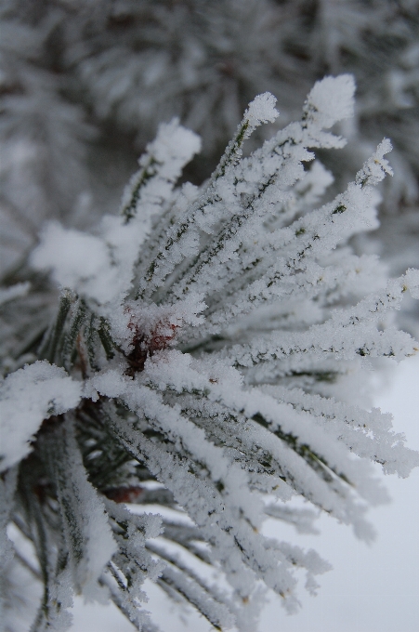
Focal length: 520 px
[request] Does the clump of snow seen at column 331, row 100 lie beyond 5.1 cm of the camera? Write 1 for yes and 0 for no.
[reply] 1
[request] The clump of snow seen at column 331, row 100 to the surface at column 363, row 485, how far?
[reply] It's about 7 cm.
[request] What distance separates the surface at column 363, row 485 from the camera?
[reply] Its depth is about 9 cm.
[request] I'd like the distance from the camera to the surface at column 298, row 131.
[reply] 10 cm from the camera.
